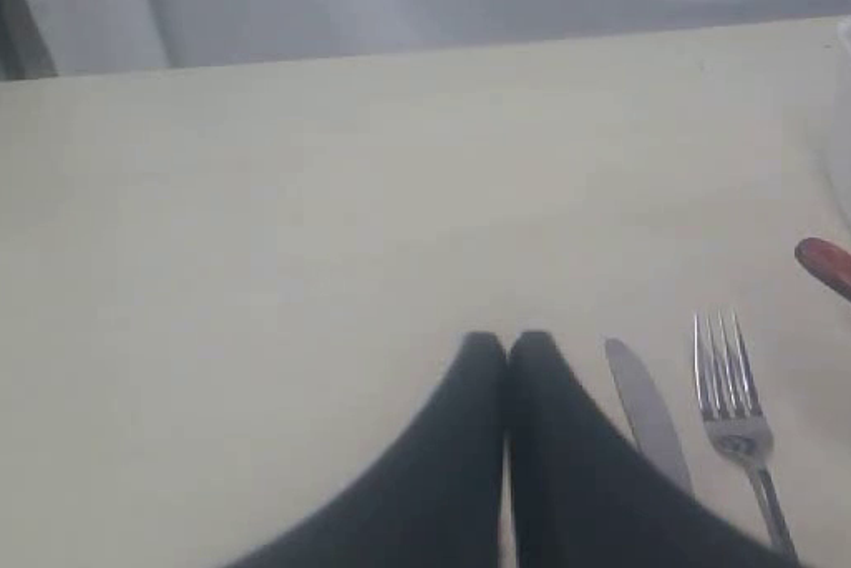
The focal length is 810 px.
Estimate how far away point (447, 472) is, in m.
0.076
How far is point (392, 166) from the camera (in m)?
0.538
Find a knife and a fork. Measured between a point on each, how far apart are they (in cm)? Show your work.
Knife: pixel (646, 412), depth ≈ 35.0 cm
Fork: pixel (735, 424), depth ≈ 34.0 cm
Offset across the image ≈ 3.5 cm
Depth offset = 35.0 - 34.0 = 1.0 cm
Straight-line distance = sqrt(offset across the image^2 + depth offset^2) = sqrt(3.5^2 + 1.0^2) = 3.6 cm
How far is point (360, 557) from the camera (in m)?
0.060
